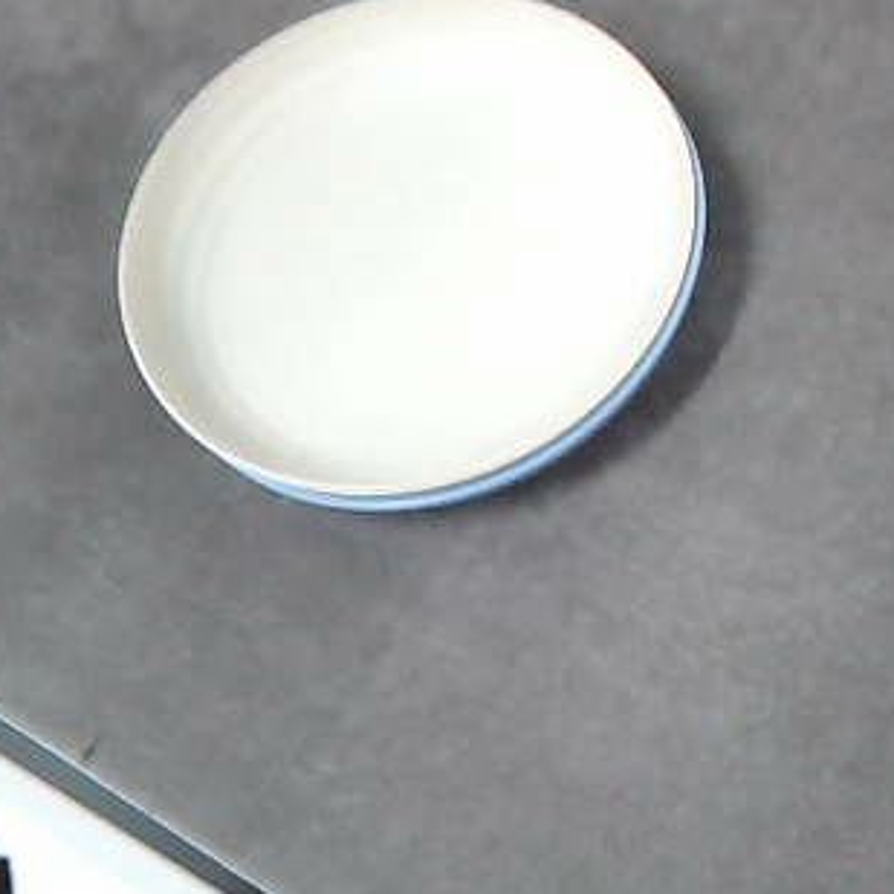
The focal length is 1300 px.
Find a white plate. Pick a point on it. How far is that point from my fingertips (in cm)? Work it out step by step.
Where the fingertips would meet: pixel (502, 885), depth ≈ 12.3 cm
White plate: pixel (415, 230), depth ≈ 47.4 cm
Ahead = object depth - fingertip depth = 47.4 - 12.3 = 35.1 cm
Right of the fingertips ≈ -2.9 cm
Down from the fingertips ≈ -15.4 cm
Distance = √(ahead² + right² + down²) = √(35.1² + (-2.9)² + (-15.4)²) = 38.4 cm
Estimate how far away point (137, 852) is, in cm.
41.8
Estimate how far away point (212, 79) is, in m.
0.543
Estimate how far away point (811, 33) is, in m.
0.472
